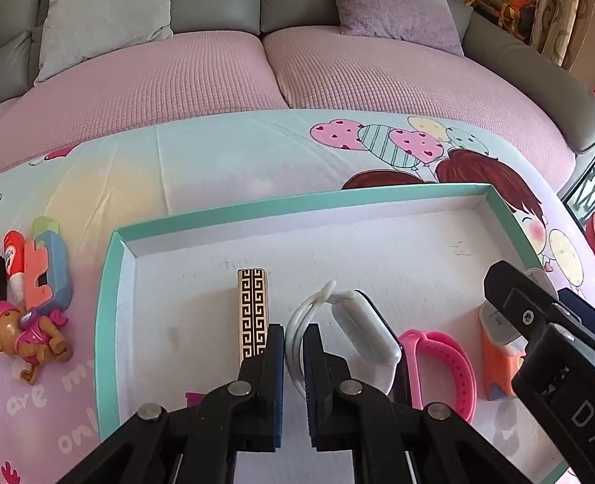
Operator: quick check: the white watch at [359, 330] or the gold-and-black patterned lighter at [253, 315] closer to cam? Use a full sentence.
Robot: Between the white watch at [359, 330] and the gold-and-black patterned lighter at [253, 315], the lens is nearest to the white watch.
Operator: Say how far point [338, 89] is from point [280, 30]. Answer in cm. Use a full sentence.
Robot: The distance separating point [338, 89] and point [280, 30] is roughly 49.2 centimeters.
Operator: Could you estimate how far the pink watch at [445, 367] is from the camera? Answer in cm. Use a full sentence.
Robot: The distance from the camera to the pink watch at [445, 367] is 14.5 centimeters.
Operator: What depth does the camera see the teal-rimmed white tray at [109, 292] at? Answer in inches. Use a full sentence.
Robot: Seen from the camera, the teal-rimmed white tray at [109, 292] lies at a depth of 5.4 inches.
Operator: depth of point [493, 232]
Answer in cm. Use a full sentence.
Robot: The estimated depth of point [493, 232] from the camera is 20.8 centimeters.
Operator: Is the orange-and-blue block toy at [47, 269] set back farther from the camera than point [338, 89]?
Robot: no
